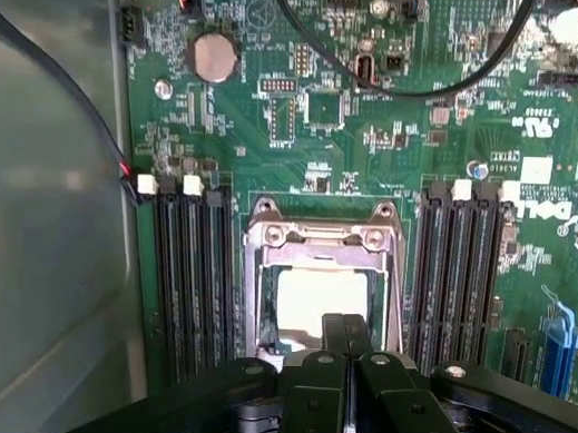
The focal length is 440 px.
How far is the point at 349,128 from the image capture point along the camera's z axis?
19.4cm

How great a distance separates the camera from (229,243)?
0.691 feet

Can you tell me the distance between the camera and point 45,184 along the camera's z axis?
0.150m

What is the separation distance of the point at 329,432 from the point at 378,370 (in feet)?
0.102

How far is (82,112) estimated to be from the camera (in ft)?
0.557

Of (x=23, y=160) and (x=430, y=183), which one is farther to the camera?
(x=430, y=183)

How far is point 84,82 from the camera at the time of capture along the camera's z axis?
0.560 feet

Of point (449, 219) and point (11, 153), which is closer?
point (11, 153)

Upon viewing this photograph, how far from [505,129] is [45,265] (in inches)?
7.47

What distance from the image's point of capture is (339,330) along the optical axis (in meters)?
0.135

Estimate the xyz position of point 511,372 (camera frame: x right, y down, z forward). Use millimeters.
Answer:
(107, 75, 206)

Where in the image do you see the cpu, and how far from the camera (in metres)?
(319,294), 0.207 metres

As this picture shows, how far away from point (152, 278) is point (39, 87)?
0.107 m

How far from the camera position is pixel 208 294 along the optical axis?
21.8 cm

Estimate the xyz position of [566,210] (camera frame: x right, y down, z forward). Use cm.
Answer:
(12.7, -0.2, 19.3)

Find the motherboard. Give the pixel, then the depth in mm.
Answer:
[399, 101], 189 mm

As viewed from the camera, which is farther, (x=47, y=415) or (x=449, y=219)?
(x=449, y=219)

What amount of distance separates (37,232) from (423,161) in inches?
6.07

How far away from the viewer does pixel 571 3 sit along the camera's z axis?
161mm
